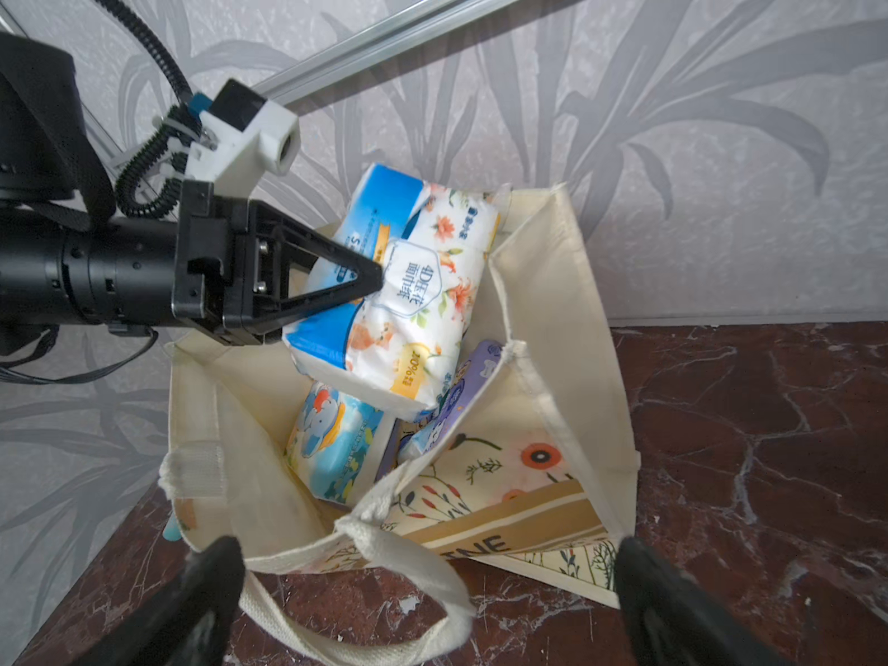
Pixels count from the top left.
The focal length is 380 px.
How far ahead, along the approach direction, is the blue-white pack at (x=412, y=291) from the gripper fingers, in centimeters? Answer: Estimated 15.2cm.
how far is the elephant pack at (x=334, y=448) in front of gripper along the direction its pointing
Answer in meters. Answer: 0.183m or so.
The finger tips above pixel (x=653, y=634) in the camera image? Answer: Yes.
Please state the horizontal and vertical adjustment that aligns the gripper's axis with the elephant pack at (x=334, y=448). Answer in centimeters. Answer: It's 7.9cm left and 13.2cm down.
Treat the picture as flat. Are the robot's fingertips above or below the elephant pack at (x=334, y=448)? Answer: In the picture, the robot's fingertips are below the elephant pack at (x=334, y=448).
